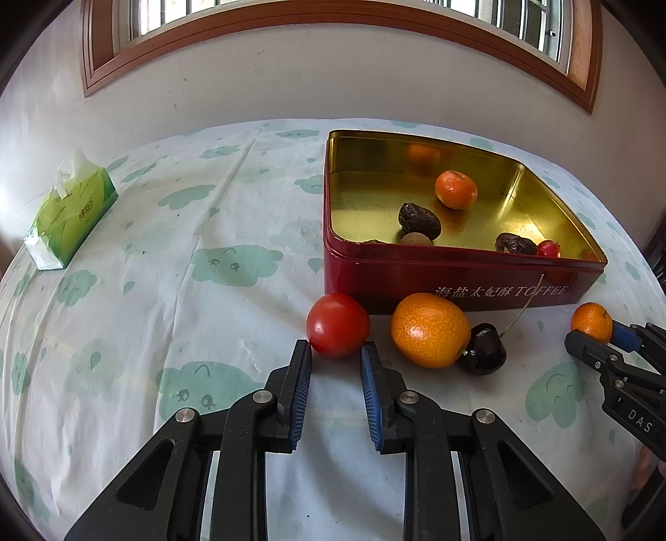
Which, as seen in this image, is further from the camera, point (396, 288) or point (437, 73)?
point (437, 73)

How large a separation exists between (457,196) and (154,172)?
396 mm

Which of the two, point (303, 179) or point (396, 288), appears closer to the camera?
point (396, 288)

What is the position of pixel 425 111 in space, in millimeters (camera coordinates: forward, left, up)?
(487, -215, 406)

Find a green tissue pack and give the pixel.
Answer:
[69,210]

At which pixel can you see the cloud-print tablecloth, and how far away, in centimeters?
(167,291), 14.9 centimeters

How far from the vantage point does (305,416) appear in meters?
0.107

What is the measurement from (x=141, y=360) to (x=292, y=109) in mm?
576

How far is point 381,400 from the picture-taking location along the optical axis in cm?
7.7

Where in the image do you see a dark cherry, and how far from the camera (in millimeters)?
[482,348], 113 millimeters

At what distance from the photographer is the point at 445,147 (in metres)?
0.232

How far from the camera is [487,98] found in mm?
434

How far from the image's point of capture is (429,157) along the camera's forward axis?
0.242m

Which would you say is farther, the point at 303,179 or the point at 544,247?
the point at 303,179

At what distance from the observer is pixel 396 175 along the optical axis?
25.8 cm

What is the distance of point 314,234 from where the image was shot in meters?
0.190

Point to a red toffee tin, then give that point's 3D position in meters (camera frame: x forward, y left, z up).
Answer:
(458, 287), at (0.130, -0.068, -0.003)

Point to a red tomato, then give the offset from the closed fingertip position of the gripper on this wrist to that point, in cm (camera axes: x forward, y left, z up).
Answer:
(338, 325), offset (-1.7, -0.2, 1.5)

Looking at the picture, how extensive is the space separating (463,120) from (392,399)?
0.681 m

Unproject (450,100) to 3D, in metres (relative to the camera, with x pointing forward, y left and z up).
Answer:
(0.457, -0.276, 0.437)

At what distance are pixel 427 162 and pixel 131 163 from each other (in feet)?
1.643

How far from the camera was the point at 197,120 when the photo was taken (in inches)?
18.56
